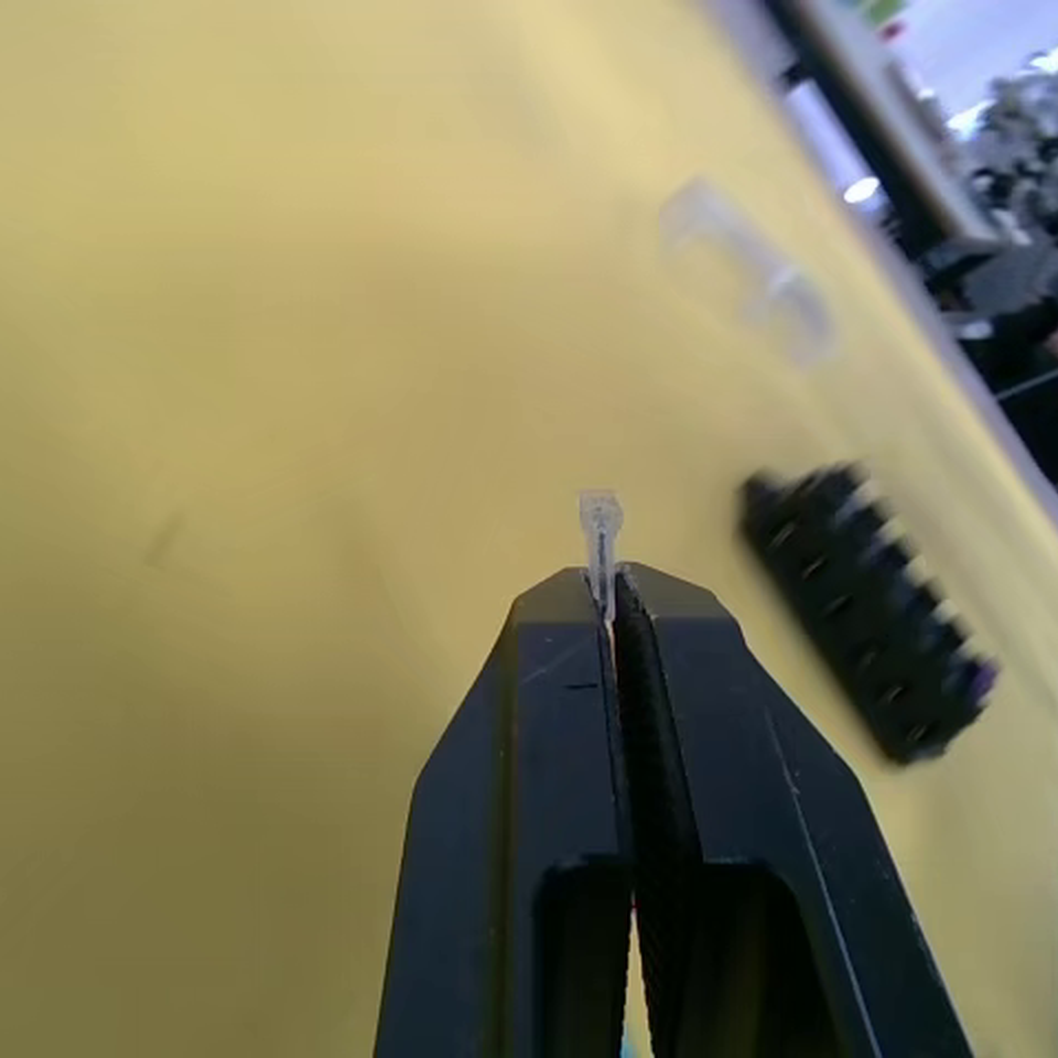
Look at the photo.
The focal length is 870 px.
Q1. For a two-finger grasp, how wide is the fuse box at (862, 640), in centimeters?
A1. around 4.0 centimeters

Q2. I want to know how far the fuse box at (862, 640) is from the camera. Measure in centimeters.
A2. around 26.8 centimeters

